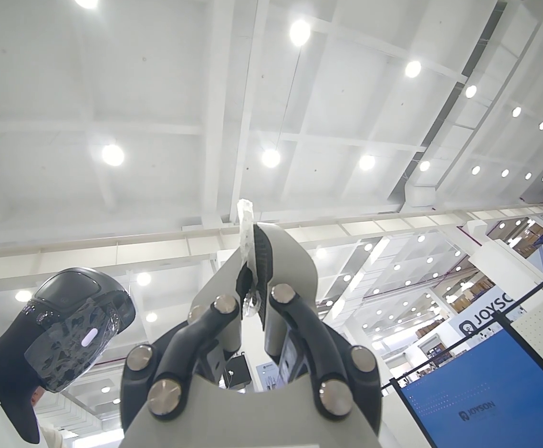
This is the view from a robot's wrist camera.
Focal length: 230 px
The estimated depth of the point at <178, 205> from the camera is 458 centimeters.
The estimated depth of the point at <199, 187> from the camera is 453 centimeters.
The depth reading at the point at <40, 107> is 315 centimeters.
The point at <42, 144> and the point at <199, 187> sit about 258 centimeters from each other.
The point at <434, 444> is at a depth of 184 centimeters.
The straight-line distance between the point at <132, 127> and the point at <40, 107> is 134 centimeters.
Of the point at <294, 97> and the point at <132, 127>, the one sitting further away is the point at <294, 97>.
